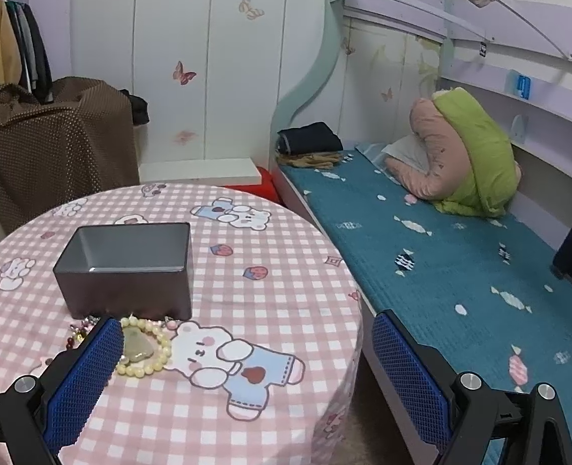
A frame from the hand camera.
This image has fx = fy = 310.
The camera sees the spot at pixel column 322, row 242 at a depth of forty-seven centimetres.
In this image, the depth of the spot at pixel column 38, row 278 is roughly thirty-two centimetres.
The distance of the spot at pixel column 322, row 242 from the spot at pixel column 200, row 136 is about one hundred forty centimetres.
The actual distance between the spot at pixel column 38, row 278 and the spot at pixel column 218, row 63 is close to one hundred forty-nine centimetres.
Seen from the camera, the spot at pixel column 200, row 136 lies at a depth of one hundred sixty-four centimetres.
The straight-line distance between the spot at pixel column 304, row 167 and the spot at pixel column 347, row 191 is thirty centimetres.
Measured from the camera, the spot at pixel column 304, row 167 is one hundred fifty-seven centimetres away.
